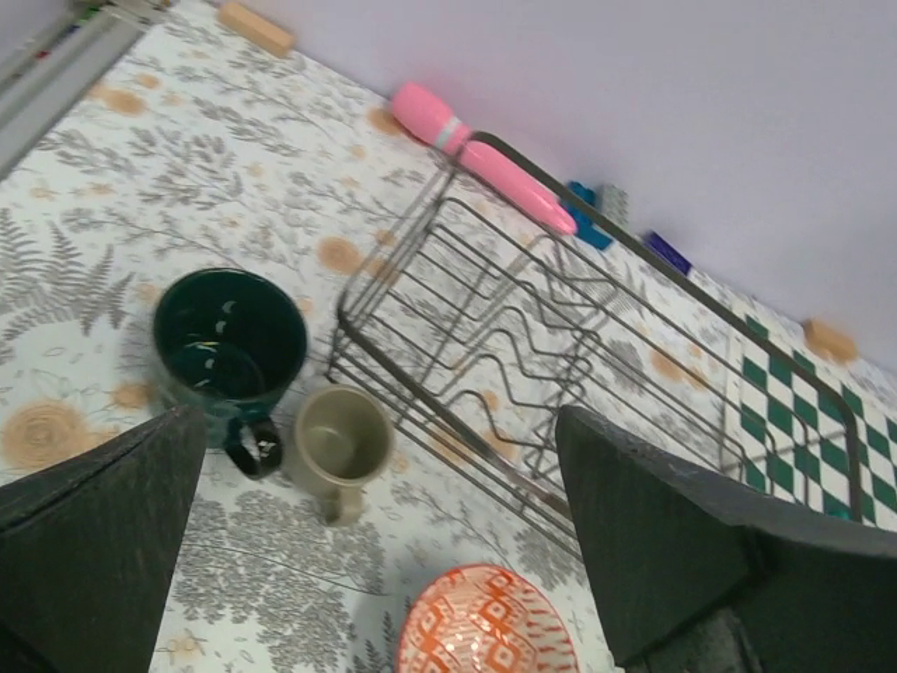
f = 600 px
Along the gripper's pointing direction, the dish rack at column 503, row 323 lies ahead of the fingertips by 29.0 centimetres.
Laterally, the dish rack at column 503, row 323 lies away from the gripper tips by 11.1 centimetres to the right.
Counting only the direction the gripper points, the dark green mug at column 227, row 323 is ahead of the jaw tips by 18.4 centimetres.
